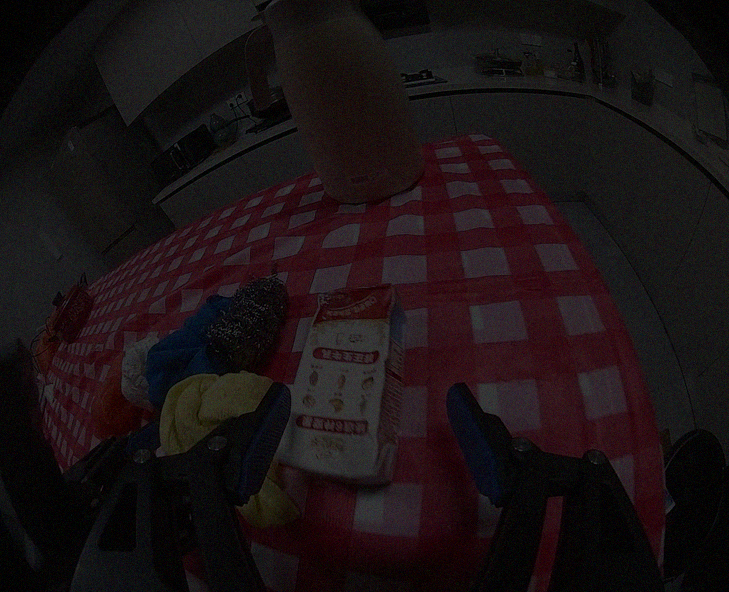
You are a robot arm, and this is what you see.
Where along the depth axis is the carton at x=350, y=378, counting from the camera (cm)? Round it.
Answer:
Looks like 14 cm.
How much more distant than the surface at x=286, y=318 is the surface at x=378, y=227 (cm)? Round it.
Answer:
Roughly 4 cm farther from the camera.
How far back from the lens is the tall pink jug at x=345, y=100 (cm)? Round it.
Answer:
Approximately 20 cm.
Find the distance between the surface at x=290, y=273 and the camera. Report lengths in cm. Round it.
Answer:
Roughly 26 cm from the viewpoint.
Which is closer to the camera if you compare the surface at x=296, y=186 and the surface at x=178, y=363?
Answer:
That's the surface at x=178, y=363.
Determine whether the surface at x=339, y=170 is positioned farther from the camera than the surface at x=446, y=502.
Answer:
yep
